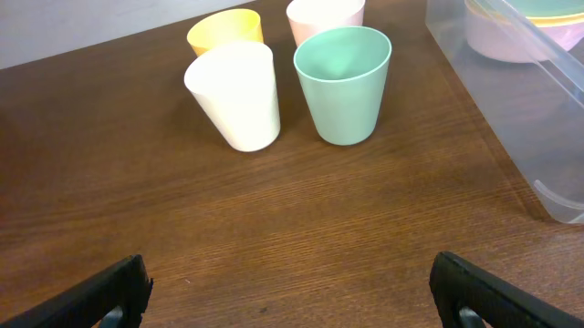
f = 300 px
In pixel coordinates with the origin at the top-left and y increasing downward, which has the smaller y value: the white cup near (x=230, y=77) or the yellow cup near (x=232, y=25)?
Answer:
The yellow cup.
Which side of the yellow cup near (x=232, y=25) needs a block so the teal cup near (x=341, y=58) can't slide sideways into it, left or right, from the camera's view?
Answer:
Right.
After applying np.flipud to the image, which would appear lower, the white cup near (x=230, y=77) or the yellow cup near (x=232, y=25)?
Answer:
The yellow cup.
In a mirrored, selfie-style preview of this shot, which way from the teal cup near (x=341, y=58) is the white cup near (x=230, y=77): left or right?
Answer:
Right.
